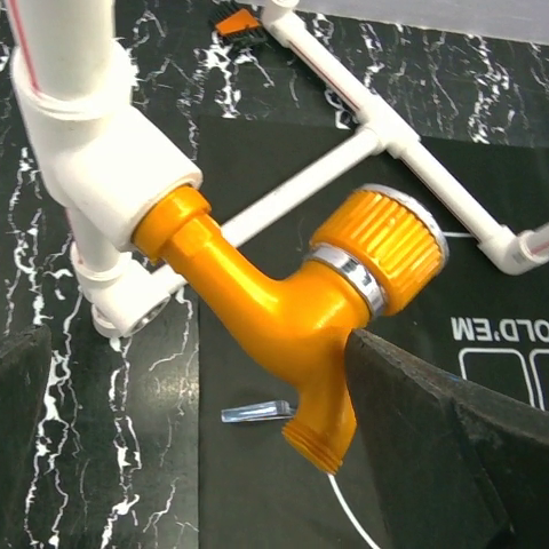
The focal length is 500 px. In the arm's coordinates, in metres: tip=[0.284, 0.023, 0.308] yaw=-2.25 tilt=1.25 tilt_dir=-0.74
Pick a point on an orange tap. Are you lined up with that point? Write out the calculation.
Orange tap: at (277, 310)
Spot straight below the gripper: (143, 421)
Gap right in the picture ~ 0.025 m
Gap up in the picture ~ 0.009 m
Picture right, in the arm's axes = (cos(yaw), sin(yaw)) = (cos(-2.25), sin(-2.25)) = (-0.628, -0.778)
Picture up, in the arm's axes = (-sin(yaw), cos(yaw)) = (0.778, -0.628)
Move = gap right * picture right + gap up * picture up = 0.025 * (-0.628, -0.778) + 0.009 * (0.778, -0.628) = (-0.009, -0.025) m
New position = tip + move = (0.284, 0.023) + (-0.009, -0.025) = (0.275, -0.002) m
Length of the move = sqrt((-0.009)**2 + (-0.025)**2) = 0.027 m
Lined up (within 0.02 m)? 0.027 >= 0.02, so no
